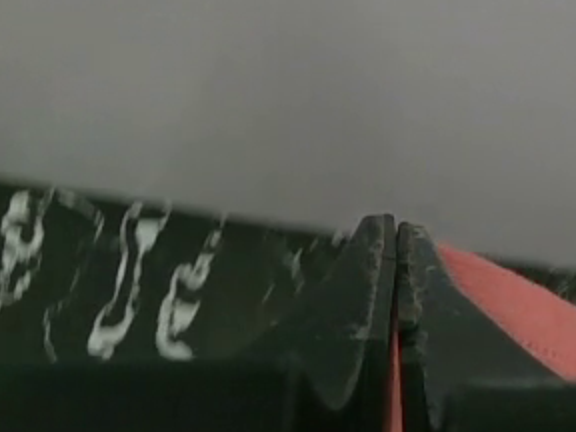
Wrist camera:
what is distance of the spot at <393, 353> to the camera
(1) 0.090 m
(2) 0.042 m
(1)
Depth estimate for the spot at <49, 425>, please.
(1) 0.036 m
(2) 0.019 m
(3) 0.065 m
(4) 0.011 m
(1)
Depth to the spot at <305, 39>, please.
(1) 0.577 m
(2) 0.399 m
(2)
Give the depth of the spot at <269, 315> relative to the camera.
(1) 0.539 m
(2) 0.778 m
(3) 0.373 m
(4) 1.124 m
(1)
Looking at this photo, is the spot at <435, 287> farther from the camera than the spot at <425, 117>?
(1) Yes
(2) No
(2)
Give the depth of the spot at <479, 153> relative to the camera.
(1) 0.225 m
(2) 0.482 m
(2)
